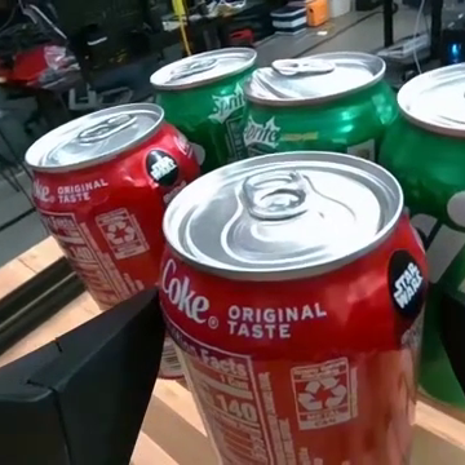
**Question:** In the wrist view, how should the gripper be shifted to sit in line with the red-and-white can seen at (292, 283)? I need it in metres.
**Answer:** left by 0.007, up by 0.019

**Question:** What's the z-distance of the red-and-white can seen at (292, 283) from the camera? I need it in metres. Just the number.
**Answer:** 0.078

